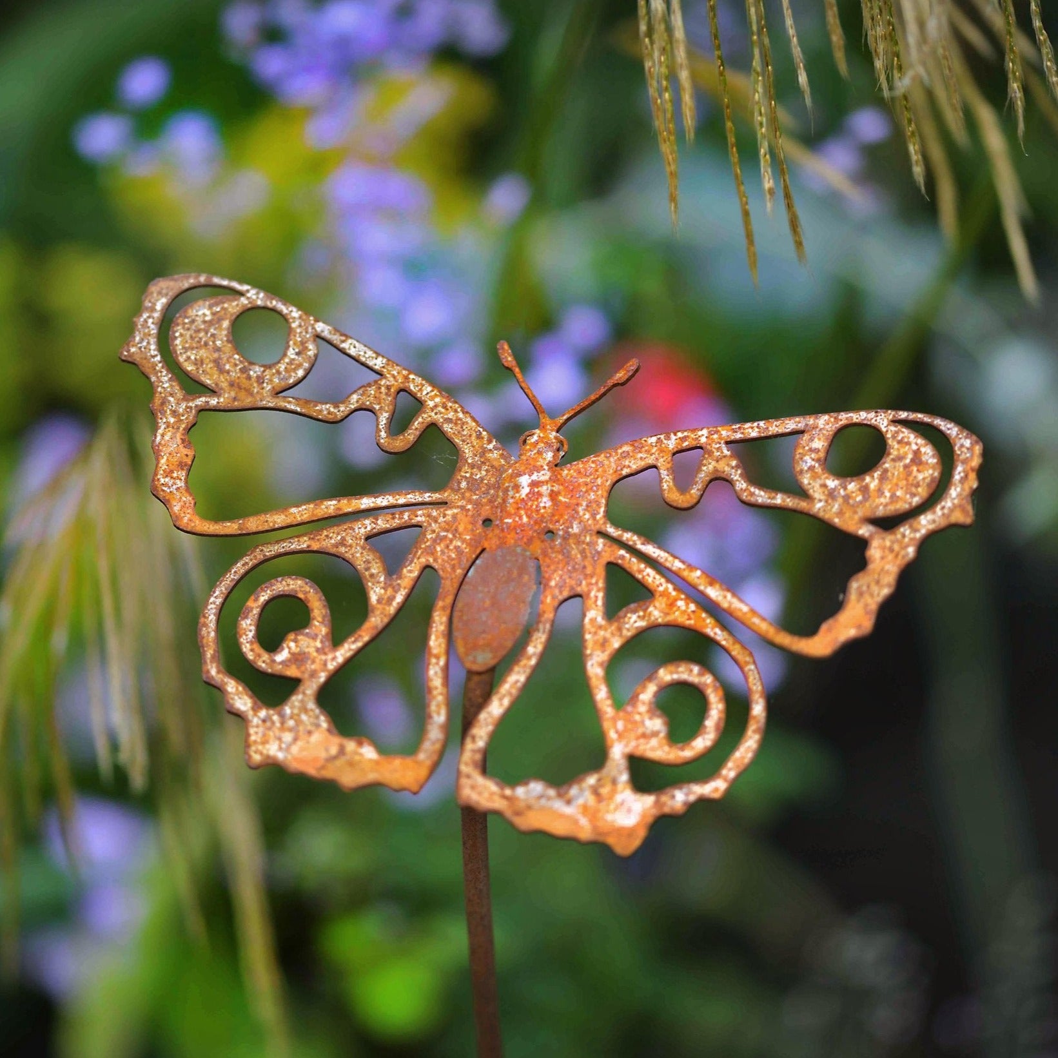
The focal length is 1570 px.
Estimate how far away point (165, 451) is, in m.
0.302
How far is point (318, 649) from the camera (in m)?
0.284
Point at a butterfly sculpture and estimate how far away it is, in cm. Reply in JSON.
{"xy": [515, 561], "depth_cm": 29.1}
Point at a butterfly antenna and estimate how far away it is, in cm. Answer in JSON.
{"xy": [521, 380], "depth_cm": 31.4}
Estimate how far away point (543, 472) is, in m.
0.298
